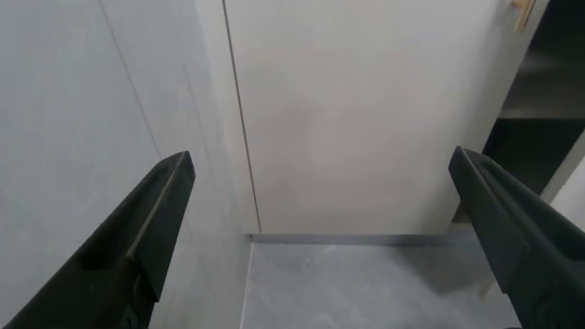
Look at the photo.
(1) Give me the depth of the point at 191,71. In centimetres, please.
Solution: The point at 191,71 sits about 42.2 centimetres away.
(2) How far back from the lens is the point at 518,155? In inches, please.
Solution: Maybe 24.7 inches.
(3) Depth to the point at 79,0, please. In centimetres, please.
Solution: About 21.0 centimetres.
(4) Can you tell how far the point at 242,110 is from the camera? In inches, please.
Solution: I'd estimate 22.3 inches.
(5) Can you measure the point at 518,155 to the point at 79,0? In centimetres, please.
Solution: About 68.6 centimetres.
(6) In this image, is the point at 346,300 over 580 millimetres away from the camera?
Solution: yes
